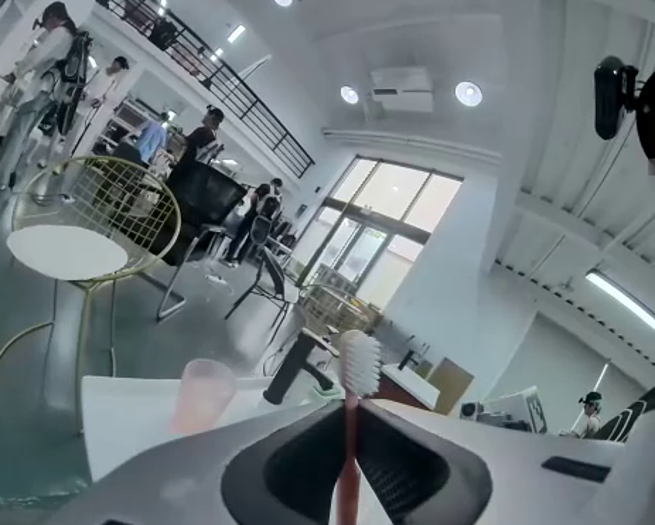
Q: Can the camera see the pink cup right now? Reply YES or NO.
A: YES
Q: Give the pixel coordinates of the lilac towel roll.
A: No lilac towel roll in view
